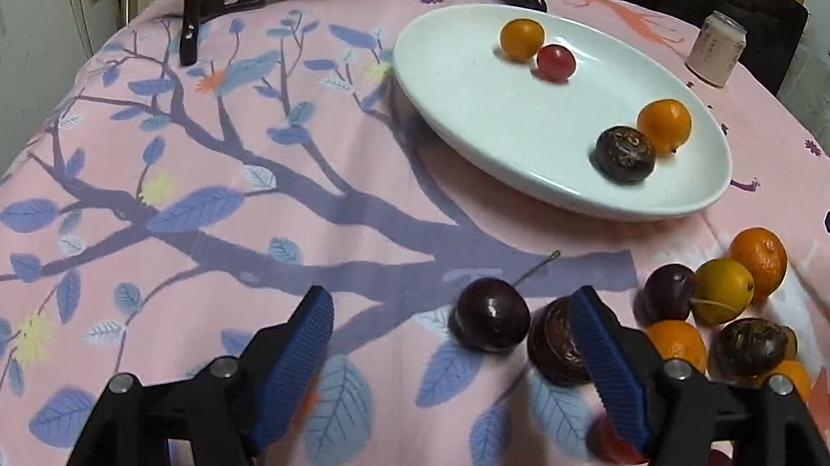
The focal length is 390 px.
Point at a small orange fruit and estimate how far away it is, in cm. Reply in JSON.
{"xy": [522, 37], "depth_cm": 30.1}
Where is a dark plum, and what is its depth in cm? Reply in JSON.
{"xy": [491, 313], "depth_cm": 13.8}
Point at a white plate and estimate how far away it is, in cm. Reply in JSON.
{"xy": [481, 116], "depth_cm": 25.3}
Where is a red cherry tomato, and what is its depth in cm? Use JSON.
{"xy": [555, 61], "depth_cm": 28.8}
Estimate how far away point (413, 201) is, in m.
0.196
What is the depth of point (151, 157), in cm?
18.7
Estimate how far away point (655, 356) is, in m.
0.077
